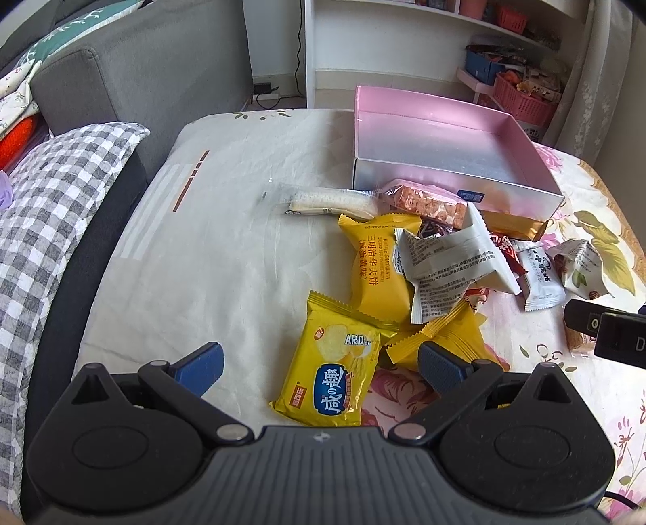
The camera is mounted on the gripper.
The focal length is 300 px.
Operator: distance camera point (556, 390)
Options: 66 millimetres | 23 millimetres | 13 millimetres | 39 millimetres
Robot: 66 millimetres
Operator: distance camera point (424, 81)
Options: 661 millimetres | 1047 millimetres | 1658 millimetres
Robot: 1047 millimetres
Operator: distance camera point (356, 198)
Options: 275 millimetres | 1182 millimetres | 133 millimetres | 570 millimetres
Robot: 275 millimetres
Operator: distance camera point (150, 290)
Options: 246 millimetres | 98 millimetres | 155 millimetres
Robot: 246 millimetres
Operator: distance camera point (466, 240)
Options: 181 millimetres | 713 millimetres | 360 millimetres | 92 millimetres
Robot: 181 millimetres
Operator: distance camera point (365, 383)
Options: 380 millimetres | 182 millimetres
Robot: 182 millimetres
